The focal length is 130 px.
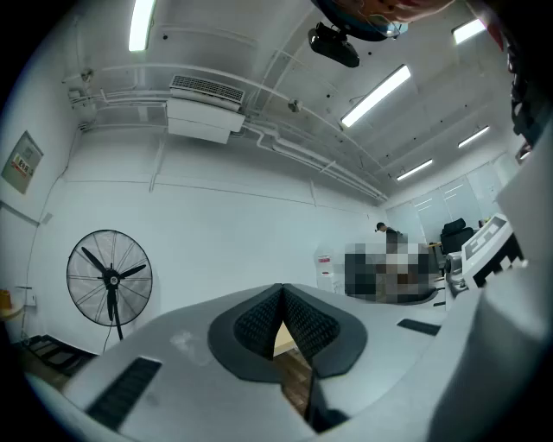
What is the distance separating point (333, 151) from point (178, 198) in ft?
9.824

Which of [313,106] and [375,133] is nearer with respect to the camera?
[313,106]

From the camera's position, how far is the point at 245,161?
1.928 metres

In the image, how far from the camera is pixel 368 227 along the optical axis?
3.503m

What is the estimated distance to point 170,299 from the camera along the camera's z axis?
92.6 centimetres

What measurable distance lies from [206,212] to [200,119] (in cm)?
114.0

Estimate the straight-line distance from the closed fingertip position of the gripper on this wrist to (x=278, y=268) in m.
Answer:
1.627

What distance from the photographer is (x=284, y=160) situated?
242.7cm

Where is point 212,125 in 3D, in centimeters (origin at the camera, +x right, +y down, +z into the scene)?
(-81.9, -118.5, 131.0)

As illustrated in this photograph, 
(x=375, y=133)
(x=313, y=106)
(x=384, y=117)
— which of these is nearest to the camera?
(x=313, y=106)

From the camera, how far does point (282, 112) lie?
6.313 ft

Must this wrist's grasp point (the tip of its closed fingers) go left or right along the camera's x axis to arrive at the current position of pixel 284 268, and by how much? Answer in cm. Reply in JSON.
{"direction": "right", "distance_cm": 6.7}

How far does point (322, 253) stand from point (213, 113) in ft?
7.720

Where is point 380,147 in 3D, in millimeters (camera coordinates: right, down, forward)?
(2884, -2099, 2873)

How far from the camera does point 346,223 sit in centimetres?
286.4

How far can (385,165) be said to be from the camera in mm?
3485

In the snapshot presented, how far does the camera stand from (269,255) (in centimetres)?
162.7

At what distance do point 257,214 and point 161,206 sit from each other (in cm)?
115.3

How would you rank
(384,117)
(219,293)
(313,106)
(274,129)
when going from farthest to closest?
(384,117), (313,106), (274,129), (219,293)

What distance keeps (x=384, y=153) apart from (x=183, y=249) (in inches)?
203.71

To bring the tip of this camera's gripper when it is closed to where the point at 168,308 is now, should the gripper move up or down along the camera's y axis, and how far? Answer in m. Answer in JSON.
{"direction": "down", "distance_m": 0.787}

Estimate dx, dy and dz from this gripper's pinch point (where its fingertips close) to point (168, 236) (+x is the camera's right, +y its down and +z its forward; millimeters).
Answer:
(-1141, 113, 987)

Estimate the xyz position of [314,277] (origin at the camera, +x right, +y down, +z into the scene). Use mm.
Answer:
(536, 872, 1876)

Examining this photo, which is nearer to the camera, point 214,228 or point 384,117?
point 214,228

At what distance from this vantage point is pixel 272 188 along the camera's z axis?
79.81 inches

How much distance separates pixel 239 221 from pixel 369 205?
4.600 meters

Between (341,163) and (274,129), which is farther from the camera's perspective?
(341,163)
